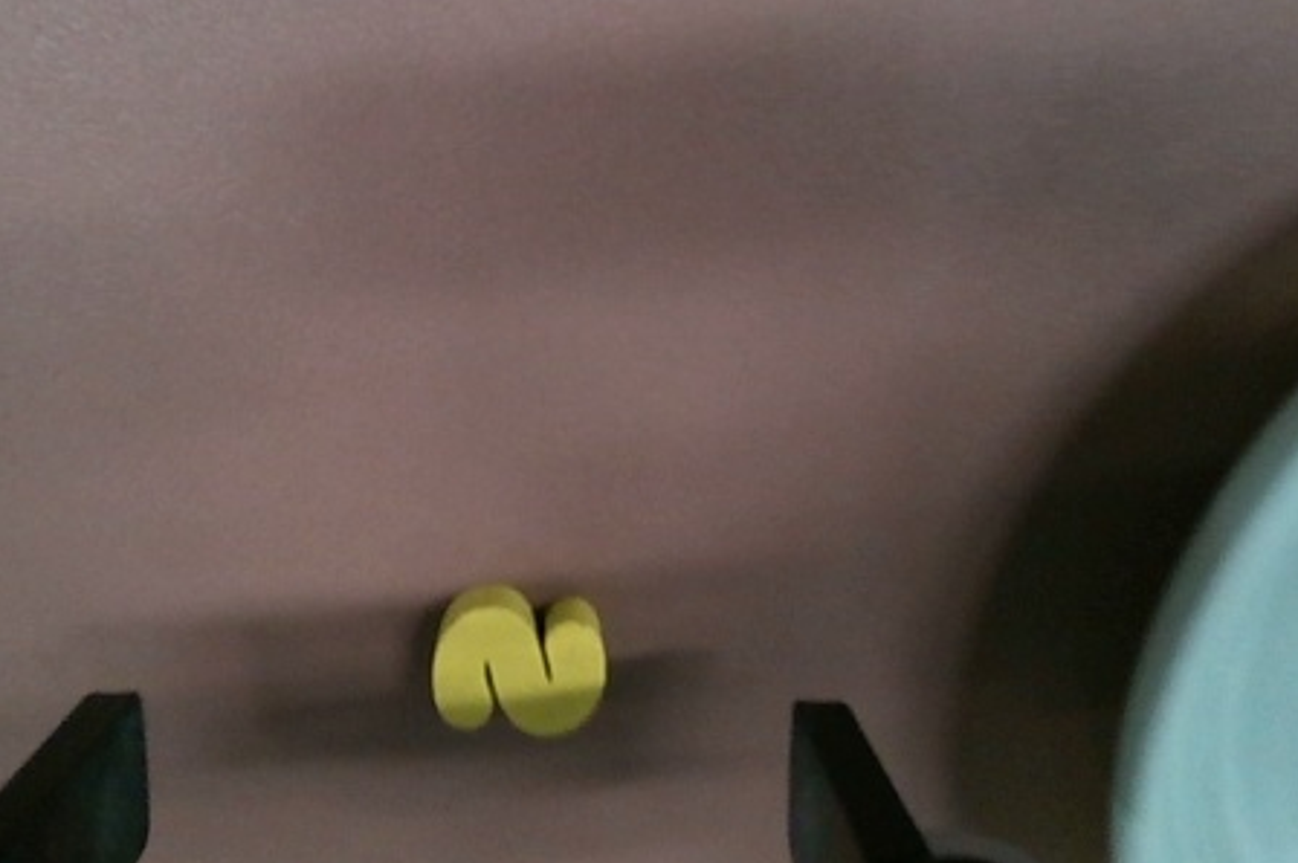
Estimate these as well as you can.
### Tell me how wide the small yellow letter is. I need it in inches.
0.9

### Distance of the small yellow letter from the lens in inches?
6.3

